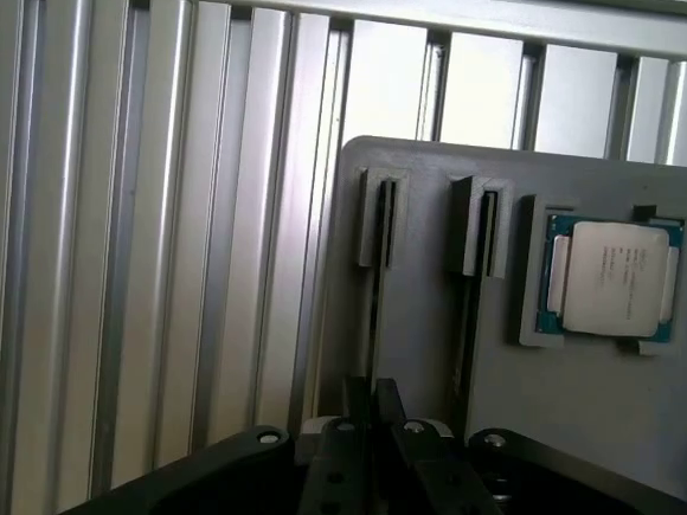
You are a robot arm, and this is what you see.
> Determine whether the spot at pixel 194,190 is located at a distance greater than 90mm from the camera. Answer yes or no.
Yes.
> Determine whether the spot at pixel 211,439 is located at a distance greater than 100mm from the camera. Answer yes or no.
Yes.
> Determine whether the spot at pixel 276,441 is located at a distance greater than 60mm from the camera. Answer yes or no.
Yes.
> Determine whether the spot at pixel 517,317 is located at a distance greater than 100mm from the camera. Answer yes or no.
Yes.
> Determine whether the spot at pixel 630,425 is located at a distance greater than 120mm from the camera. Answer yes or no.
Yes.
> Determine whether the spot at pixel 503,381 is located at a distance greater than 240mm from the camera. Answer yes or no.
No.
